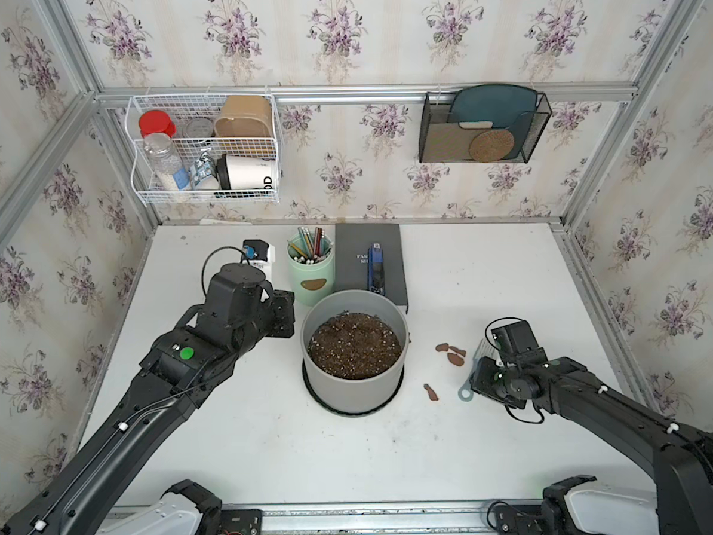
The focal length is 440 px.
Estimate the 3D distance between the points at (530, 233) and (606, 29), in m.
0.51
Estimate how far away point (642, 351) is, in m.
1.01
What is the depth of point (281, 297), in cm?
64.8
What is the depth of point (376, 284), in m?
0.99
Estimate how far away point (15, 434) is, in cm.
76.9
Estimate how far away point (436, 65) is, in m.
0.95
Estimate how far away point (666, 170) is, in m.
0.94
